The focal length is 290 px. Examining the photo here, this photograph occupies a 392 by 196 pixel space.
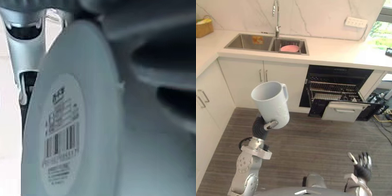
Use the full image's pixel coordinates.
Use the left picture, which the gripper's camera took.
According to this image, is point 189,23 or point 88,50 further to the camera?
point 88,50

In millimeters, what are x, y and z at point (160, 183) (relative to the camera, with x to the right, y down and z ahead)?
(16, 22, 71)

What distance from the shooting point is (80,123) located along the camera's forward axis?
8.5cm

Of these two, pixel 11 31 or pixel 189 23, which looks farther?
pixel 11 31

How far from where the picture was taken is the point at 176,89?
0.210 feet

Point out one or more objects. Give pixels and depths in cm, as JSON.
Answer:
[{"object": "barcode sticker", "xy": [62, 139], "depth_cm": 9.6}]

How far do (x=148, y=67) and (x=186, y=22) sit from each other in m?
0.013

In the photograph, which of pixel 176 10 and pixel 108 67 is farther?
pixel 108 67

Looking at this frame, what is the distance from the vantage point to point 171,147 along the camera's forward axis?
7.2 cm

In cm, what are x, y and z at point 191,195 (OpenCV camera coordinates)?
(2.5, 2.6, 7.3)

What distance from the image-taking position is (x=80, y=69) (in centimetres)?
8.9

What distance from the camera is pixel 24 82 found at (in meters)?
0.166

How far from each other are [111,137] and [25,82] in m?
0.106

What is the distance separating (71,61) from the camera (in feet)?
0.317

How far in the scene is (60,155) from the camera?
0.314 feet

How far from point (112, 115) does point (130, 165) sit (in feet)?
0.043

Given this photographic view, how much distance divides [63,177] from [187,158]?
0.041 meters

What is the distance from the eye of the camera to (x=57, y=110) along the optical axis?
0.337ft
